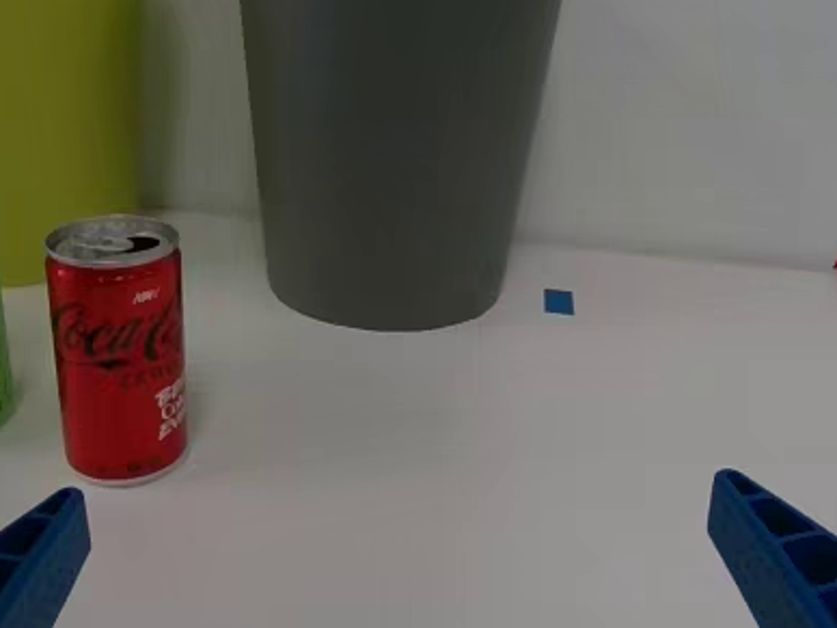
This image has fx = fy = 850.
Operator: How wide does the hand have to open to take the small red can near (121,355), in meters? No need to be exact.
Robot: Looks like 0.05 m.
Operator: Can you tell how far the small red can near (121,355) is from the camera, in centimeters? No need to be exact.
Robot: Roughly 33 cm.
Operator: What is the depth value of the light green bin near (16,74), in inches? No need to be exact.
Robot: It's about 19 in away.
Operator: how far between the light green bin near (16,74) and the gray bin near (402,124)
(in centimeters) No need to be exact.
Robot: About 22 cm apart.
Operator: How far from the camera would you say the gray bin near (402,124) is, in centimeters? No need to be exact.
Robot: Approximately 45 cm.
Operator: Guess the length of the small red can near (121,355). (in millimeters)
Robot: It's 112 mm long.
